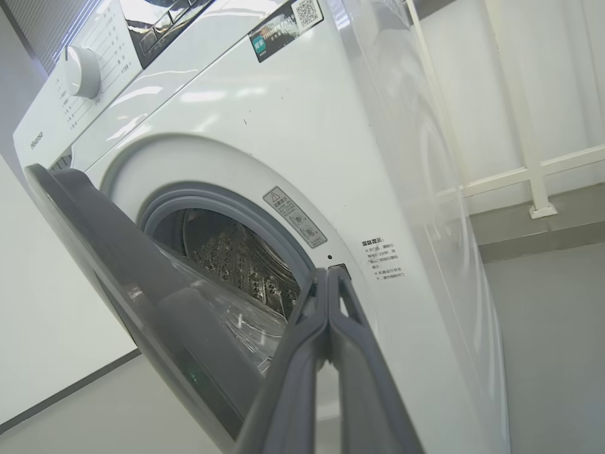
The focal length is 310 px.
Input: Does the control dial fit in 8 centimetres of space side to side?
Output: yes
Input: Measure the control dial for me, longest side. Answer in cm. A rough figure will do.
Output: 5 centimetres
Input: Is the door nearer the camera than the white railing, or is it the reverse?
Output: the door
